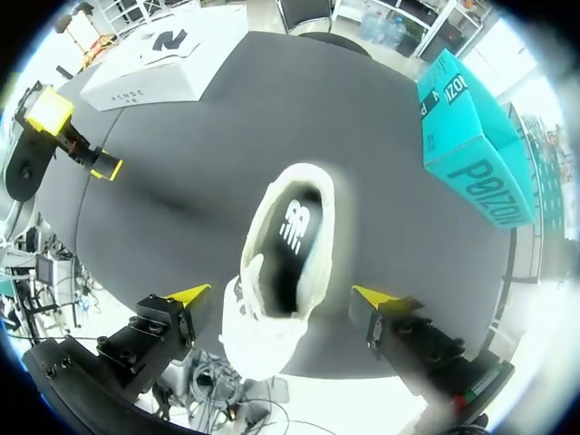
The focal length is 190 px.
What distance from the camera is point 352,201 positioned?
27.2cm

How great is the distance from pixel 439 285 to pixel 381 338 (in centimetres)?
33.3

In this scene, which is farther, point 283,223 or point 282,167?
point 282,167

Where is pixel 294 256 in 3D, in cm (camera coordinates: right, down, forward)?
(1.3, 4.5, 22.9)

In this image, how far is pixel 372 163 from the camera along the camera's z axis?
280 mm

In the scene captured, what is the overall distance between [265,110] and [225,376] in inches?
48.09

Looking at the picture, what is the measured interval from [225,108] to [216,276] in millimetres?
277

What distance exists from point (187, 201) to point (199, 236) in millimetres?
58

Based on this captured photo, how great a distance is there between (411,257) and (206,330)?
1.165ft

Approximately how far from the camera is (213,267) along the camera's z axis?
255 millimetres

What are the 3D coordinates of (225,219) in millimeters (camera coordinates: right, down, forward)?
(-83, 0, 263)

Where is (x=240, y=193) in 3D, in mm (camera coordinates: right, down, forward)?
(-62, -38, 267)

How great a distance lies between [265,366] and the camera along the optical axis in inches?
7.28

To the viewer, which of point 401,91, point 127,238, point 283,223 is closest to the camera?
point 283,223

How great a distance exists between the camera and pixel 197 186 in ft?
0.872

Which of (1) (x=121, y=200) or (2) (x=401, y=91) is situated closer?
(1) (x=121, y=200)

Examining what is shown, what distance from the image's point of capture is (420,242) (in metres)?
0.271

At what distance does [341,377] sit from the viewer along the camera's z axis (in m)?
0.243

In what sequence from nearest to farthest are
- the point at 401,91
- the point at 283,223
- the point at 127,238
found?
the point at 283,223 → the point at 127,238 → the point at 401,91

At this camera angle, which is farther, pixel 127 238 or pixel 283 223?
pixel 127 238

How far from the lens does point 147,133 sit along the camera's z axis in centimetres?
27.3

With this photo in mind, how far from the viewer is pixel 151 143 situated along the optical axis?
0.271 meters

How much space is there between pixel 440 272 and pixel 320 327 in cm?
25.7
